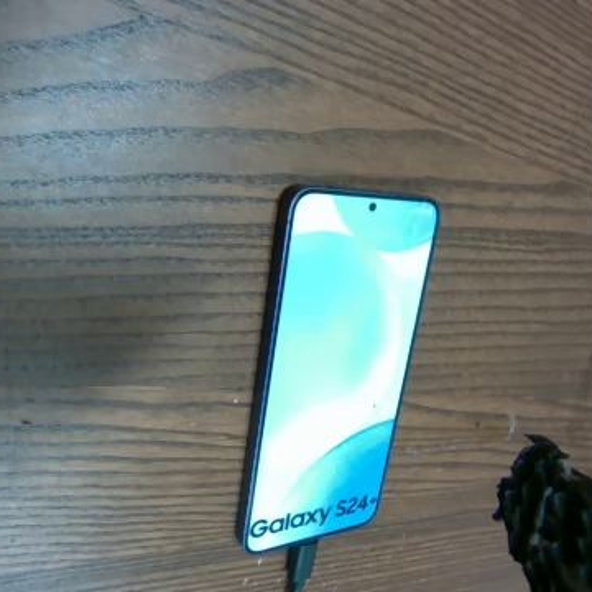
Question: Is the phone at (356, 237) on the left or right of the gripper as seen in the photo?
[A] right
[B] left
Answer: [A] right

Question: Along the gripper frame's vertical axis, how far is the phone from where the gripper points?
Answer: Up by 0.1 inches.

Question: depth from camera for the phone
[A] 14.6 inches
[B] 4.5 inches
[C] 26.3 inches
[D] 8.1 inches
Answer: [D] 8.1 inches

